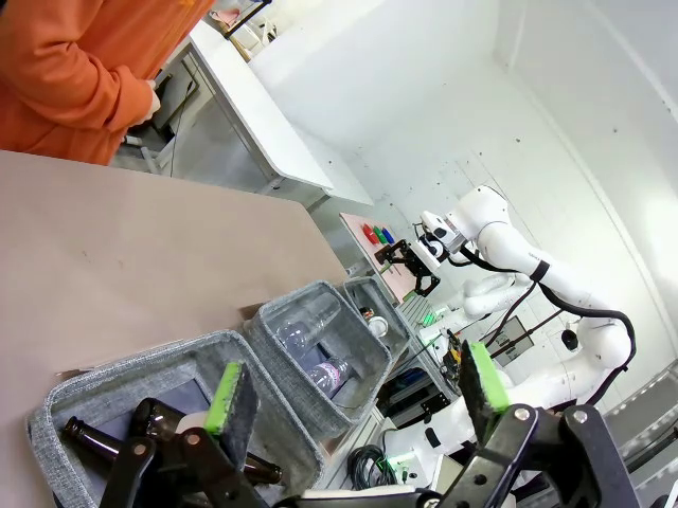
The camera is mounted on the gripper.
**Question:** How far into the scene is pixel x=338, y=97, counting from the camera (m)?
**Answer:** 2.491 m

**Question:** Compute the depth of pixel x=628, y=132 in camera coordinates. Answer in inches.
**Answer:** 88.7 in

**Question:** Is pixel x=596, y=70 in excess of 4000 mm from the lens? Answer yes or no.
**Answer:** No

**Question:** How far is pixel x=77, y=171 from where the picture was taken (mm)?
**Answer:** 473 mm

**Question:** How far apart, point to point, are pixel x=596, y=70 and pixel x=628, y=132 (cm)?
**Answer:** 55.9 cm

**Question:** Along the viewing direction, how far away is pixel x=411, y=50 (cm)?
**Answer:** 240.9 cm

